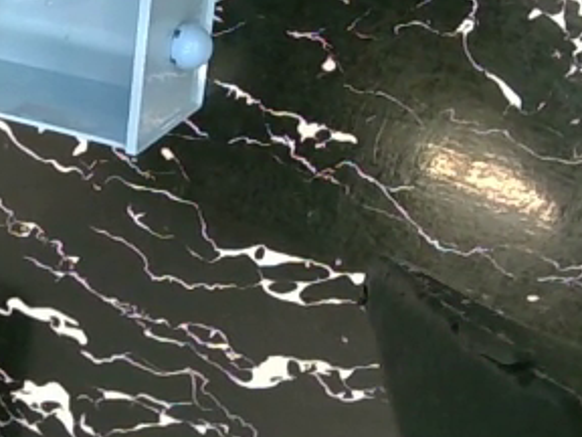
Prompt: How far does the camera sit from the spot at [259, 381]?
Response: 410 mm

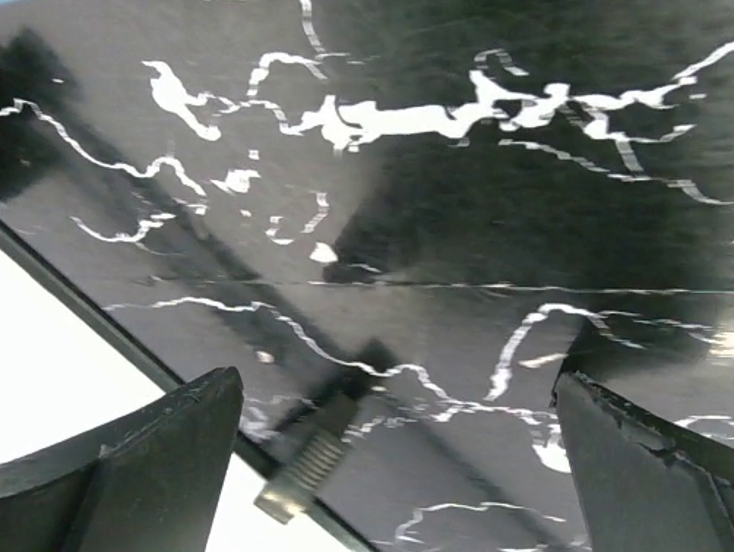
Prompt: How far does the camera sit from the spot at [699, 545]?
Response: 74 mm

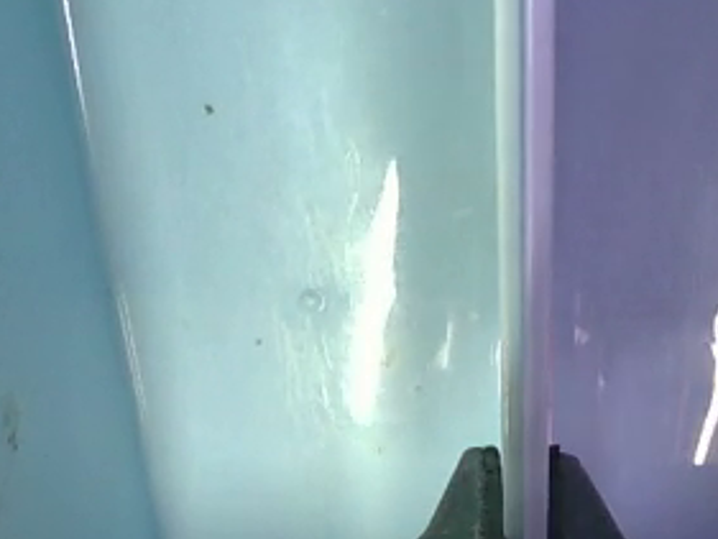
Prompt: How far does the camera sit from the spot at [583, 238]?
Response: 165 mm

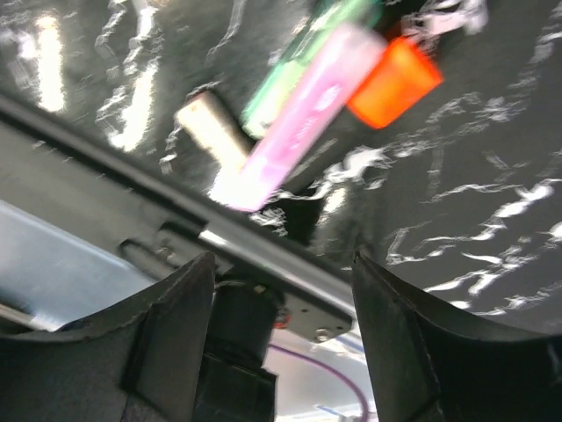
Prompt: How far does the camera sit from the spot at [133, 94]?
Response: 204 mm

